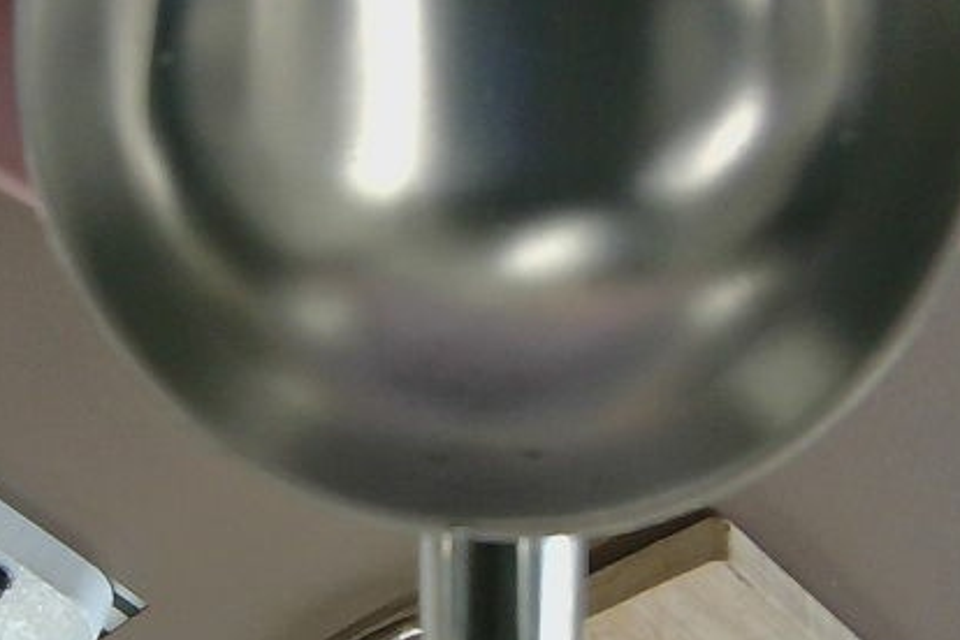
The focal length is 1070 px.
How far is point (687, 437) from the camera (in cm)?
11.0
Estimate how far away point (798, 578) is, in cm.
28.3
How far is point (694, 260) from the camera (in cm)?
11.1
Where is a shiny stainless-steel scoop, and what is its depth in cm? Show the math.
Location: (504, 131)
Edge pixels: (114, 325), (905, 325)
Size in the image = 905 − 114 = 791 px
Actual size ≈ 8.1 cm
Depth = focal length × actual size / size in the image = 1070 × 8.1 / 791 = 11.0 cm
